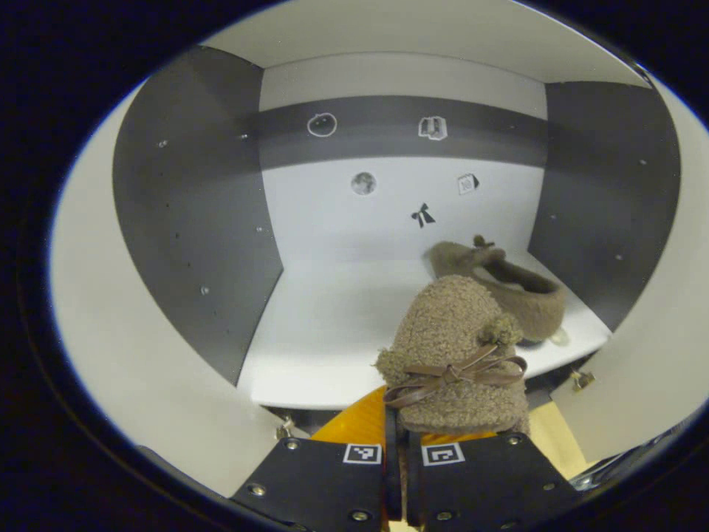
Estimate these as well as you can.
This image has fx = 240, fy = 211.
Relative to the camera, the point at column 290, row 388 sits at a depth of 23 centimeters.
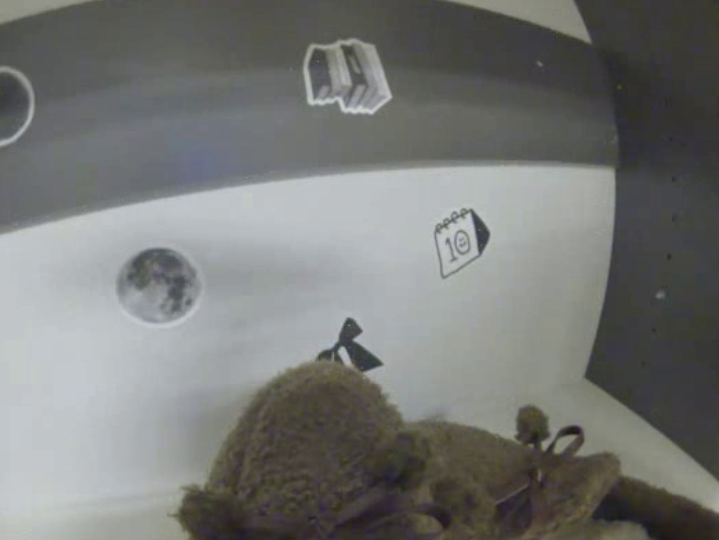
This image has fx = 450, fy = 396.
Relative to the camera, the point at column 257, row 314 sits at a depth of 22 centimeters.
